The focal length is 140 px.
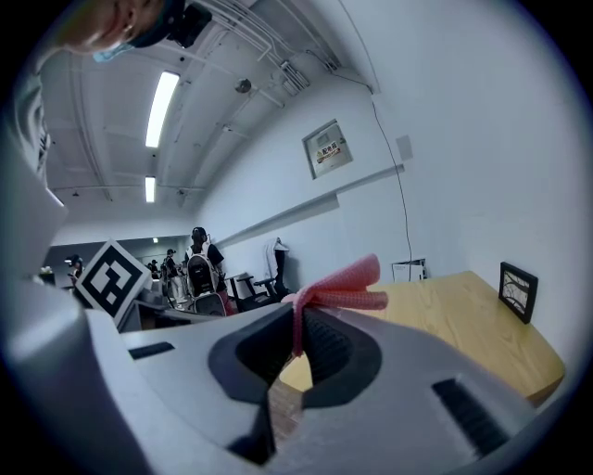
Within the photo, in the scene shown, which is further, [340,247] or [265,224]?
[265,224]

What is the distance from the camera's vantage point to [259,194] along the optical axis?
197.3 cm

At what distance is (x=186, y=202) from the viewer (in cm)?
385.0

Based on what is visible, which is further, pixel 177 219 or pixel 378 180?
pixel 177 219

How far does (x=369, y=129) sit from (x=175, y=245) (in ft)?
19.725

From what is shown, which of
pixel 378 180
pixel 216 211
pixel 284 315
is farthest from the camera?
pixel 216 211

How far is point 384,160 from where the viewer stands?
97.0cm

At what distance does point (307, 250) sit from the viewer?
66.35 inches

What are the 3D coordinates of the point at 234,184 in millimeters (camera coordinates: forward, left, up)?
(2402, 1168, 927)

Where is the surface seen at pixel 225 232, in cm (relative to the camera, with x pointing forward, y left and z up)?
(275.7, 151.5, 3.0)

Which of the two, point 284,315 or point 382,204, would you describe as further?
point 382,204

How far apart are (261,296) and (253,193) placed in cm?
150.5

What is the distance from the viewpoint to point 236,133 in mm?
1834

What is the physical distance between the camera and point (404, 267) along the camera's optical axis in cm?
94.6

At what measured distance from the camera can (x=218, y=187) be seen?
286.4cm

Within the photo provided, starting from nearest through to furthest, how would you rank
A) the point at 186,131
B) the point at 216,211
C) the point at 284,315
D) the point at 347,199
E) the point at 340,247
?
the point at 284,315, the point at 347,199, the point at 340,247, the point at 186,131, the point at 216,211

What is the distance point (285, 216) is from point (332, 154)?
0.959m

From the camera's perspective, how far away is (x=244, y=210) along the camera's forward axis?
2.250 m

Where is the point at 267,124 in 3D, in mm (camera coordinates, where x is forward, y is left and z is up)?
(1791, 459, 1661)

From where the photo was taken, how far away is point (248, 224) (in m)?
2.193

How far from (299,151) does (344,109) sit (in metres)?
0.665

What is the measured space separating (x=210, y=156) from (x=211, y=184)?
1020mm

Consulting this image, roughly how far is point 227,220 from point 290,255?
164.9 cm
